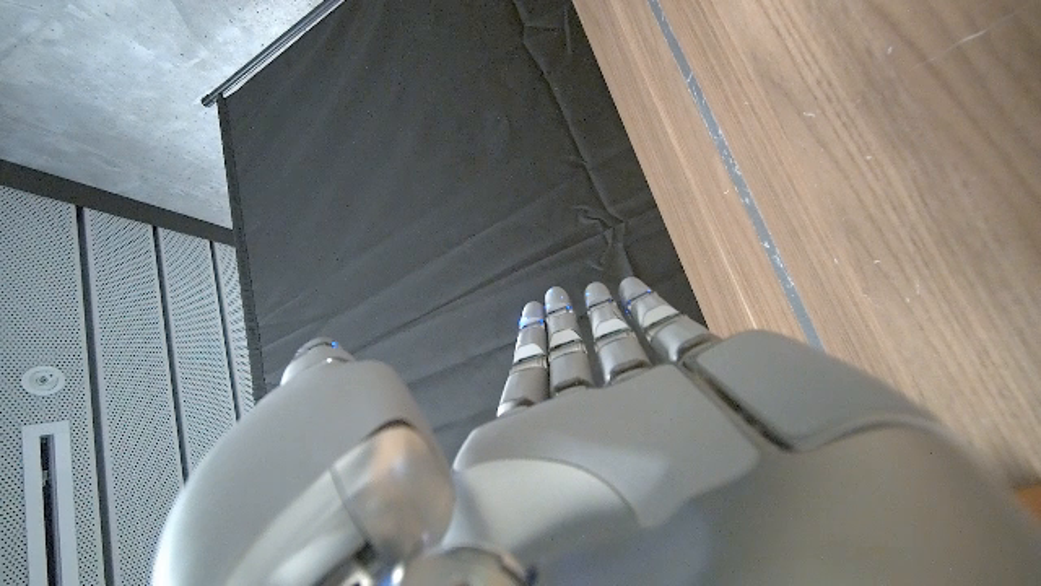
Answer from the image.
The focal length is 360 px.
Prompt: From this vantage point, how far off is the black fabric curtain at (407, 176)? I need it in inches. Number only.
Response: 28.8

